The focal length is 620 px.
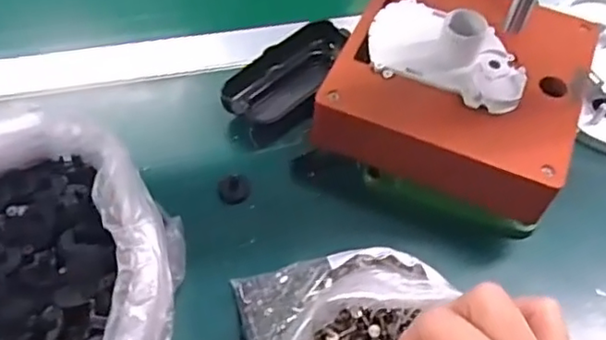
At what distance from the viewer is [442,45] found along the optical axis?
1.254 feet

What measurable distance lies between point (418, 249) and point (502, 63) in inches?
5.18

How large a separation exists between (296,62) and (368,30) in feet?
0.28

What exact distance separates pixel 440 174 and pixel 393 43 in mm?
88

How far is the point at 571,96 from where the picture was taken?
37.9 centimetres

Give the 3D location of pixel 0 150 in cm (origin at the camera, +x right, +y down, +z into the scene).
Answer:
(-16.4, -1.1, 33.7)

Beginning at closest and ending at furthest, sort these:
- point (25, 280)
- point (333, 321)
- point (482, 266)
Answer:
point (333, 321) < point (25, 280) < point (482, 266)

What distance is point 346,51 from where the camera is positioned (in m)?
0.39

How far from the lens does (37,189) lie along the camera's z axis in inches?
14.15

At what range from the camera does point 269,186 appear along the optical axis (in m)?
0.41

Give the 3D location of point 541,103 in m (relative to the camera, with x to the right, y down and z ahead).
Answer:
(0.145, -0.041, 0.377)

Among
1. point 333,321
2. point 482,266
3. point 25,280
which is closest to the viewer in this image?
point 333,321

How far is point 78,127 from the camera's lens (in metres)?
0.36

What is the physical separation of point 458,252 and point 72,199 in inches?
9.61

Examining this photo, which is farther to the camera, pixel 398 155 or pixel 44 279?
pixel 398 155

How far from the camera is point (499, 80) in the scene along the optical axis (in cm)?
38.2

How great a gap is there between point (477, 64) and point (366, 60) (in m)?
0.07

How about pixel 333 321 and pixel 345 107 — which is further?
pixel 345 107

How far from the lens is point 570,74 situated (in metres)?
0.39

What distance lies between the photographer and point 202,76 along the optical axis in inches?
18.98

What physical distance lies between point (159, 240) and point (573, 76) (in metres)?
0.27

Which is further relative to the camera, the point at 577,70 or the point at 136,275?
the point at 577,70

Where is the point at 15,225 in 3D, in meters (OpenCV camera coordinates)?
(-0.159, 0.031, 0.343)
